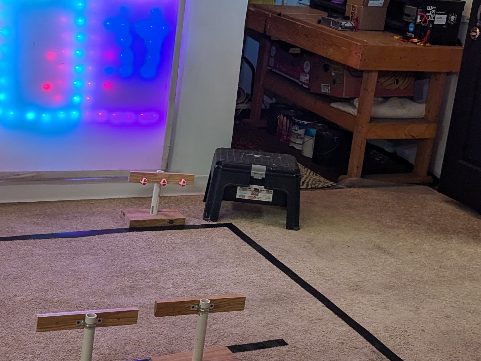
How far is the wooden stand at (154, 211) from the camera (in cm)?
422.9
